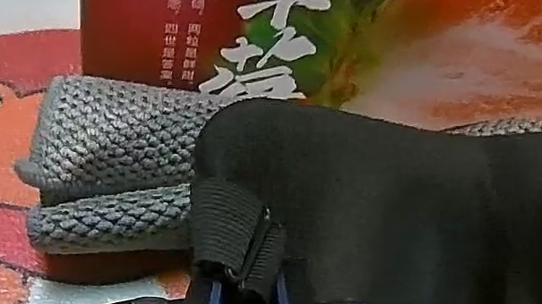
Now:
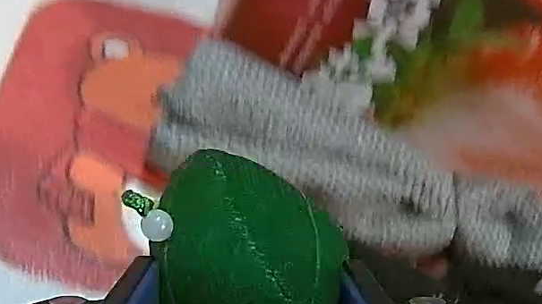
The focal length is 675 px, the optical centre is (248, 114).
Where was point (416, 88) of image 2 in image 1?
[347, 55]
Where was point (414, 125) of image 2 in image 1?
[360, 97]
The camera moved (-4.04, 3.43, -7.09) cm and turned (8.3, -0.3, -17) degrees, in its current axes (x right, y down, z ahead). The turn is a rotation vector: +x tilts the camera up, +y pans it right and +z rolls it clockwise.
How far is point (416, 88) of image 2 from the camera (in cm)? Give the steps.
Same point in image 1: (347, 55)
Lens distortion: small
With the camera's turn undone = (347, 55) rotated by (-8.3, 0.3, 17) degrees = (349, 184)
Parallax in y = 184 - 88 = 96 px
Pixels from centre = 184 - 114 = 70 px
Depth = (focal length * move down - pixels from centre * move ahead) / parallax = (675 * 3.43 - 70 * (-7.09)) / 96 = (2315.25 - (-496.3)) / 96 = 2811.55 / 96 = 29.3 cm
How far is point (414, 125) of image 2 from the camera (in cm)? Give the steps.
Same point in image 1: (360, 97)
Lens distortion: small
With the camera's turn undone = (360, 97) rotated by (-8.3, 0.3, 17) degrees = (350, 228)
Parallax in y = 228 - 125 = 103 px
Pixels from centre = 228 - 114 = 114 px
Depth = (focal length * move down - pixels from centre * move ahead) / parallax = (675 * 3.43 - 114 * (-7.09)) / 103 = (2315.25 - (-808.26)) / 103 = 3123.51 / 103 = 30.3 cm
